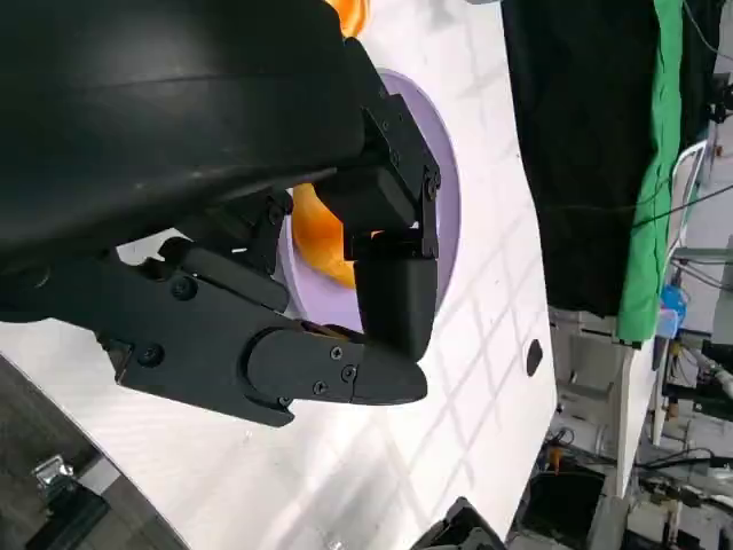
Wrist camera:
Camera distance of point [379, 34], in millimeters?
Approximately 308 millimeters.

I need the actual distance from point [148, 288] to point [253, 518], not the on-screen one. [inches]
Roughly 10.3 inches in a straight line.

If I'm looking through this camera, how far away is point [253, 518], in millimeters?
I'd say 279 millimeters.

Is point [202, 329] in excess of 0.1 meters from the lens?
no

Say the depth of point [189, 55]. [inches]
About 2.2 inches.

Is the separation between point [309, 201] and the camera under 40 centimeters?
yes

